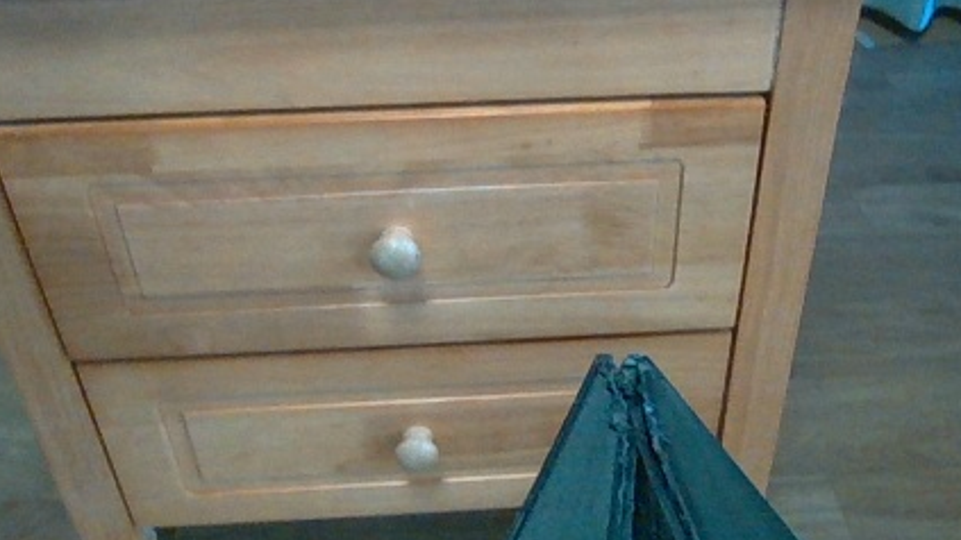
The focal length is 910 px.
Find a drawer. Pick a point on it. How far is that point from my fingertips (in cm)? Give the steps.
Where the fingertips would meet: pixel (597, 377), depth ≈ 10.0 cm
Drawer: pixel (360, 230), depth ≈ 46.0 cm
Forward = object depth - fingertip depth = 46.0 - 10.0 = 36.0 cm
Right of the fingertips ≈ -9.2 cm
Down from the fingertips ≈ 0.6 cm
Straight-line distance = √(forward² + right² + down²) = √(36.0² + (-9.2)² + 0.6²) = 37.2 cm
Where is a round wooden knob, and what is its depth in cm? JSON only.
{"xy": [396, 255], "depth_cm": 45.1}
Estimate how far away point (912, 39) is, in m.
1.598
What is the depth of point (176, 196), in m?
0.444
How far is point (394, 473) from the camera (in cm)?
57.0
